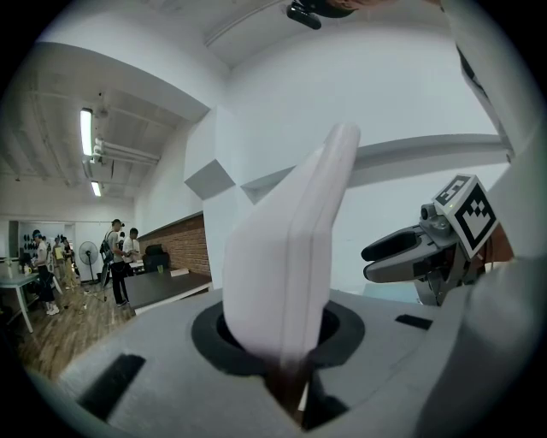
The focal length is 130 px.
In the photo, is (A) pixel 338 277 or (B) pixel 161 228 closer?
(A) pixel 338 277

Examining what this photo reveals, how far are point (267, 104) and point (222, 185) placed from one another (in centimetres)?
66.3

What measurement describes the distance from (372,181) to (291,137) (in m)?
0.52

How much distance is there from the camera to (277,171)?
70.3cm

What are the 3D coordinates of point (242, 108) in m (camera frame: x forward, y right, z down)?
(0.852, -0.250, -0.898)

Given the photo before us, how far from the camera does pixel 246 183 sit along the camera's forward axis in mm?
809

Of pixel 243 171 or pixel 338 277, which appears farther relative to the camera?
pixel 243 171

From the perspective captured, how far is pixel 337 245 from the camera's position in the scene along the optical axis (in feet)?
2.28

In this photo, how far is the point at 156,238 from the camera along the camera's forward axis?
7.358 ft

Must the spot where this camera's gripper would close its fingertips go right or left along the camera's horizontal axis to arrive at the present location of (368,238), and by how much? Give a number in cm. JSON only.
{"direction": "right", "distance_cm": 52.3}

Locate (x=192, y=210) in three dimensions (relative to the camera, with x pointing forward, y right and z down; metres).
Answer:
(1.213, -0.833, -0.071)

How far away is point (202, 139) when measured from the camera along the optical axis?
30.73 inches

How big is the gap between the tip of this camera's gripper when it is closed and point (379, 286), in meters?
0.68

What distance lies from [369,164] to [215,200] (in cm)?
104.6

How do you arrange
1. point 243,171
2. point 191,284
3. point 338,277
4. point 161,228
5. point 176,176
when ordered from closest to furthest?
1. point 338,277
2. point 243,171
3. point 191,284
4. point 176,176
5. point 161,228

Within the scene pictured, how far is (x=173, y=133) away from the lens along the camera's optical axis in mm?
1737

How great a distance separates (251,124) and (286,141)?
35.0 centimetres

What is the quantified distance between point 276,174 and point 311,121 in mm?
367

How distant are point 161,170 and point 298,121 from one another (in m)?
2.50

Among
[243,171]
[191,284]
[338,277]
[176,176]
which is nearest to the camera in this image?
[338,277]

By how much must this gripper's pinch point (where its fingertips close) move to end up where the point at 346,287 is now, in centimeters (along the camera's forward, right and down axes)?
(54.2, 43.3, 36.8)

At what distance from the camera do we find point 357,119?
486mm

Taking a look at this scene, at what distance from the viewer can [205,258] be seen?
4.421ft

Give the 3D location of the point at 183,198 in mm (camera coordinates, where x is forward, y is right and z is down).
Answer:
(1329, -1052, -231)

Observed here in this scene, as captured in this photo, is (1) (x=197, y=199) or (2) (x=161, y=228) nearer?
(1) (x=197, y=199)

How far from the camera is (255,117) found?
0.79m

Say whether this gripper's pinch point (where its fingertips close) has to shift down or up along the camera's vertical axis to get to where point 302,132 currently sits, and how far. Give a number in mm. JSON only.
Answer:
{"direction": "up", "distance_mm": 529}
